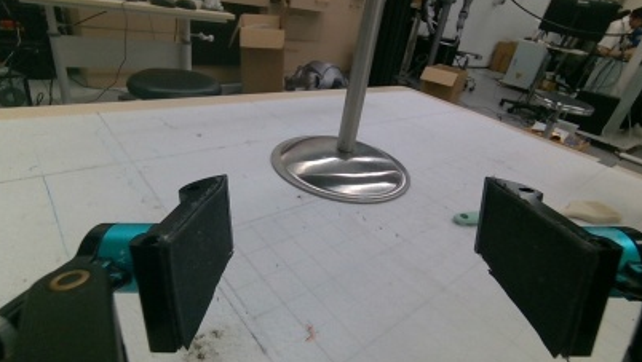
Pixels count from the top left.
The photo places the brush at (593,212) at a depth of 35.6 centimeters.
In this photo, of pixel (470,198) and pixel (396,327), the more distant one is pixel (470,198).
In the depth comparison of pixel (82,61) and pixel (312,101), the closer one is pixel (312,101).
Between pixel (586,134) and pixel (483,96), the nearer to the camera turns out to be pixel (586,134).
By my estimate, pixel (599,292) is 6.4 centimeters from the camera.
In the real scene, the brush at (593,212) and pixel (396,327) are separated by 28.9 centimeters, point to point.
